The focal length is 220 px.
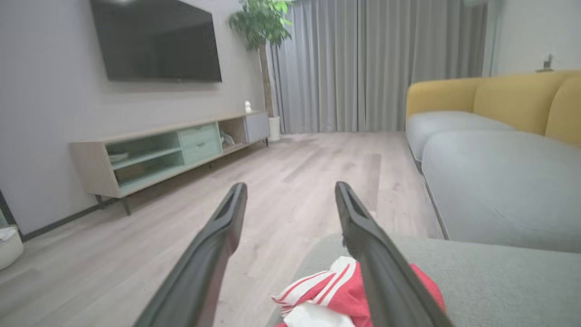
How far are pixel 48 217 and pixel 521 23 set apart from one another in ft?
13.409

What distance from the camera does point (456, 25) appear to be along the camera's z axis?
2.761 m

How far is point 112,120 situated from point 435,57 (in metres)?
3.789

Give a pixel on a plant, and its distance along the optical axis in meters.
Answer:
[260, 27], 2.824 meters

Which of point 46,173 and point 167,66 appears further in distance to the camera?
point 167,66

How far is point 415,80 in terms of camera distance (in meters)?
3.133

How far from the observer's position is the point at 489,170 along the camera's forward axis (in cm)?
71.1

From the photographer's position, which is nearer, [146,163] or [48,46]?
[48,46]

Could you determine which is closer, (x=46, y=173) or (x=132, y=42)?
(x=46, y=173)

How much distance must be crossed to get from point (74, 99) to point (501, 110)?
306.7 cm

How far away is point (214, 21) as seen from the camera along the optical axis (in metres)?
2.528

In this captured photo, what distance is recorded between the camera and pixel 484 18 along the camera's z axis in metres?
2.631

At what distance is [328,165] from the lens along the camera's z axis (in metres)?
2.100

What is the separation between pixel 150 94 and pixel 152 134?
60.0 cm

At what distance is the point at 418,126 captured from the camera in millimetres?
1833

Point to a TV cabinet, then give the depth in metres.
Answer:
(168,150), 1.749 metres

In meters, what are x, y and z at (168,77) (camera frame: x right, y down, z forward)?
(-1.088, -0.849, 1.939)

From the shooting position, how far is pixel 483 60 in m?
2.745

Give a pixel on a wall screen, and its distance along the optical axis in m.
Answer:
[156, 40], 1.806 m

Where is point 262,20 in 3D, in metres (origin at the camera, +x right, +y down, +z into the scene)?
(-0.353, -1.933, 2.760)

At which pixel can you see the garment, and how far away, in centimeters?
(335,295), 23.8 centimeters
